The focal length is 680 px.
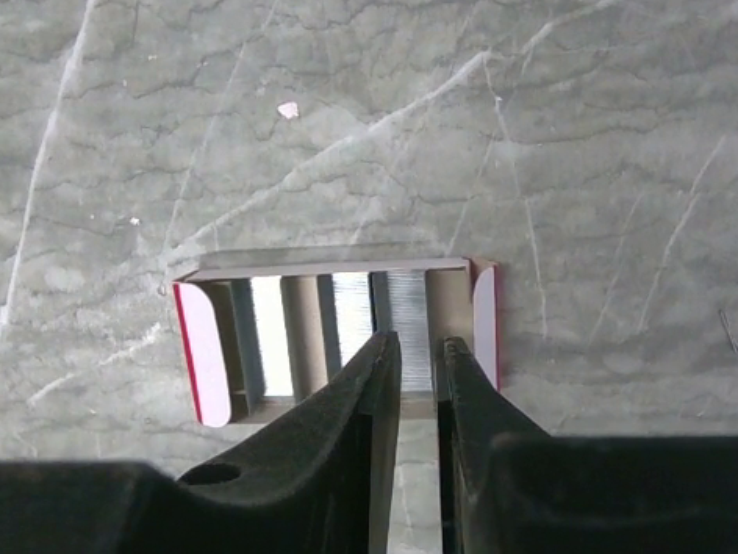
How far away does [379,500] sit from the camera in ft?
0.35

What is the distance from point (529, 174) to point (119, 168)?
97 mm

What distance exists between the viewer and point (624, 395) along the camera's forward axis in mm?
167

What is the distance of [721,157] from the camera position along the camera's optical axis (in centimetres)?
14.4

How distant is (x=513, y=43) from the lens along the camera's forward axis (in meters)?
0.14

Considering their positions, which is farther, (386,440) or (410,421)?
(410,421)

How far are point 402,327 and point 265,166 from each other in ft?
0.17

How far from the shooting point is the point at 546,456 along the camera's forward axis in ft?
0.11

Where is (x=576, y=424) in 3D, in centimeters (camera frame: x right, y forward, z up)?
(5.4, 17.1, -3.8)

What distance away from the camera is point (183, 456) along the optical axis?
7.60 inches

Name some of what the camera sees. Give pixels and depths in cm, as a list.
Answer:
- grey marbled tabletop [707, 129]: 14.3 cm
- little open white-and-red box [214, 348]: 16.8 cm

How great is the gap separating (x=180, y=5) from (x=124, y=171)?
1.62 inches

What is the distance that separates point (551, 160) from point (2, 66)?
12.8 centimetres

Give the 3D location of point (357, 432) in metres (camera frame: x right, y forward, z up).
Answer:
(-0.001, 0.092, -0.021)

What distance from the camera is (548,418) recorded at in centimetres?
17.2

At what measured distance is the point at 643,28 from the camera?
139 millimetres

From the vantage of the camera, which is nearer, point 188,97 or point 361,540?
point 361,540

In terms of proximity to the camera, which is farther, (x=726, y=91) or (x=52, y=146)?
(x=52, y=146)
